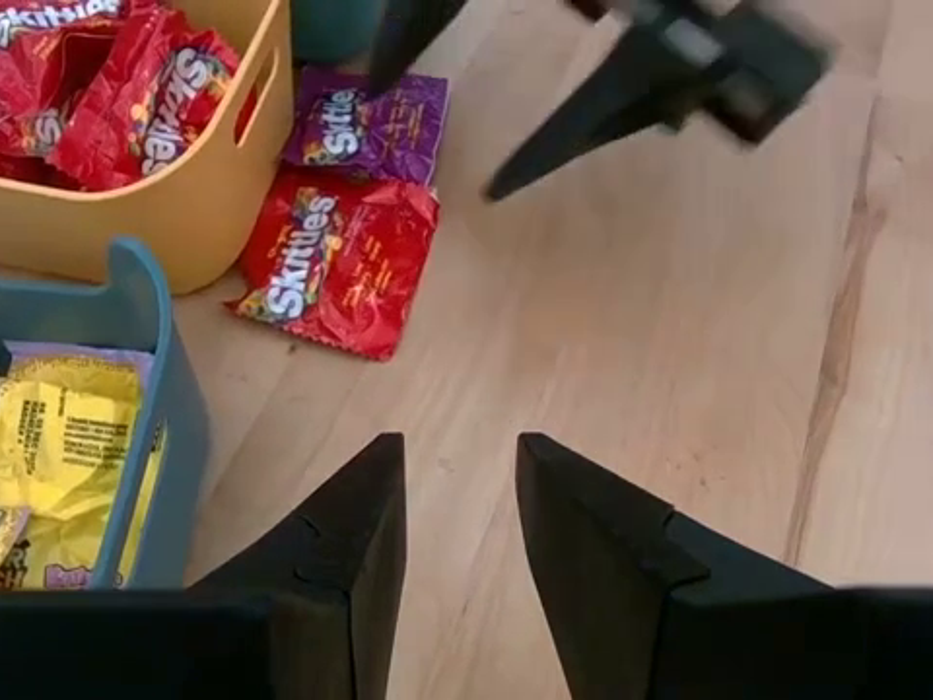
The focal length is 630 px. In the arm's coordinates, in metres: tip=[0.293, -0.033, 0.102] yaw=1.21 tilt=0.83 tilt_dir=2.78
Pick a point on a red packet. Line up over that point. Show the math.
Red packet: pixel (333, 259)
Where the gripper would land: (435, 569)
Error right in the image: about -0.040 m
Error up in the image: about 0.116 m
Image right, in the arm's axes = (cos(yaw), sin(yaw)) = (cos(1.21), sin(1.21)) = (0.353, 0.936)
Image up, in the arm's axes = (-sin(yaw), cos(yaw)) = (-0.936, 0.353)
Move = error right * image right + error up * image up = -0.040 * (0.353, 0.936) + 0.116 * (-0.936, 0.353) = (-0.123, 0.004) m
New position = tip + move = (0.293, -0.033) + (-0.123, 0.004) = (0.170, -0.029) m
Distance to move = sqrt((-0.123)^2 + 0.004^2) = 0.123 m
Lined up before the move (within 0.02 m)? 0.123 >= 0.02, so no
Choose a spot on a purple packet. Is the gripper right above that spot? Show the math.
Purple packet: pixel (372, 139)
Where the gripper would land: (435, 569)
Error right in the image: about -0.025 m
Error up in the image: about 0.178 m
Image right, in the arm's axes = (cos(yaw), sin(yaw)) = (cos(1.21), sin(1.21)) = (0.353, 0.936)
Image up, in the arm's axes = (-sin(yaw), cos(yaw)) = (-0.936, 0.353)
Move = error right * image right + error up * image up = -0.025 * (0.353, 0.936) + 0.178 * (-0.936, 0.353) = (-0.175, 0.039) m
New position = tip + move = (0.293, -0.033) + (-0.175, 0.039) = (0.118, 0.006) m
Distance to move = sqrt((-0.175)^2 + 0.039^2) = 0.179 m
Lined up (within 0.02 m)? 0.179 >= 0.02, so no
